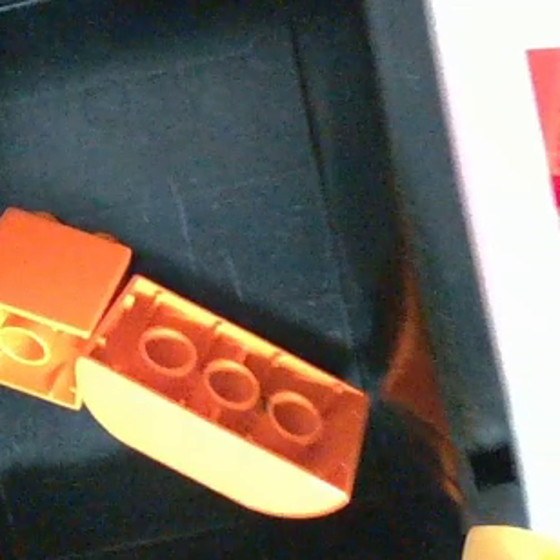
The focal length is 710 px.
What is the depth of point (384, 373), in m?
0.154
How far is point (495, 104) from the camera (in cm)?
10.2
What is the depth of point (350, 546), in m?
0.167
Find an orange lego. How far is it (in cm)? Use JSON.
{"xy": [35, 291], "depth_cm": 15.6}
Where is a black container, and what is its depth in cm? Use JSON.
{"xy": [171, 57], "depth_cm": 17.6}
